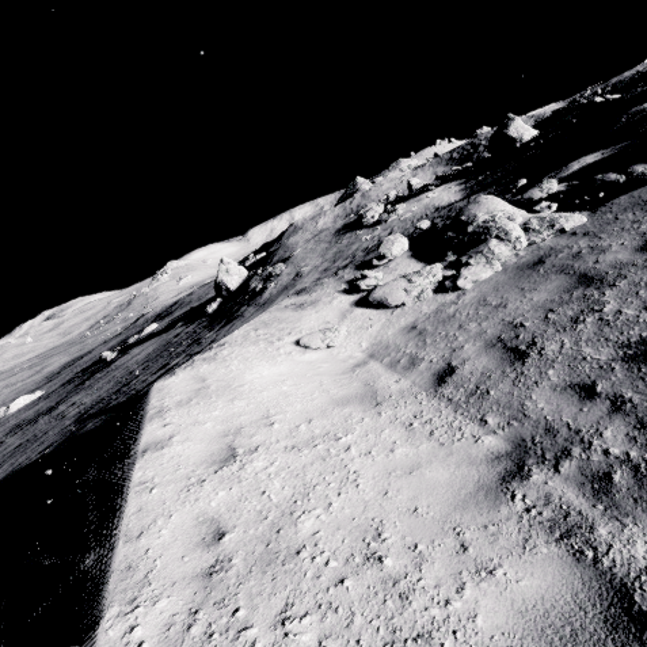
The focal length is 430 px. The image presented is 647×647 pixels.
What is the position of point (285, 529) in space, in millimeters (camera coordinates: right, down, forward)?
(-350, 1865, 3965)

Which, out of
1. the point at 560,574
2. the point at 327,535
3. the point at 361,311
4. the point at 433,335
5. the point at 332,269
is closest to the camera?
the point at 560,574

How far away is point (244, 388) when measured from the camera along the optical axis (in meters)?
7.37

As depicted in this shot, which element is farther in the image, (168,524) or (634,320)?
(634,320)

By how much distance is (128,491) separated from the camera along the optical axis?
4829 millimetres

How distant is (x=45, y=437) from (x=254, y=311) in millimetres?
16304

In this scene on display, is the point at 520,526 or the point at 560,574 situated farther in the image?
the point at 520,526

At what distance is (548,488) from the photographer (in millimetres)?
3890

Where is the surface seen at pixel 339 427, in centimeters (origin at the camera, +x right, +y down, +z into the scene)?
(21, 137, 575)

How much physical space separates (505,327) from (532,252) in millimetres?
3364

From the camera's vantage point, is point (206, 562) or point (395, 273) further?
point (395, 273)

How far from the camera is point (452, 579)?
3.14m

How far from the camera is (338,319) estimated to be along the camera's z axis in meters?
10.2

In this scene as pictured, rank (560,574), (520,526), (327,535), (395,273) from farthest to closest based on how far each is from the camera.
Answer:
1. (395,273)
2. (327,535)
3. (520,526)
4. (560,574)

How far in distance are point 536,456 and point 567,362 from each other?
5.48 ft

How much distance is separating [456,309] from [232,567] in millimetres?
6449

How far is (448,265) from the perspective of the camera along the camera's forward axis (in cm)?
1054

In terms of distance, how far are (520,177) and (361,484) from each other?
86.7 feet

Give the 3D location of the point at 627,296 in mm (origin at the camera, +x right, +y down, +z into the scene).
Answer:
(4275, -388, 6236)

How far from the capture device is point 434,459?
4.65 metres

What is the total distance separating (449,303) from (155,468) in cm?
646

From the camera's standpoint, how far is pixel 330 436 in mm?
5571

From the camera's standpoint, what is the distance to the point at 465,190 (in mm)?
31493
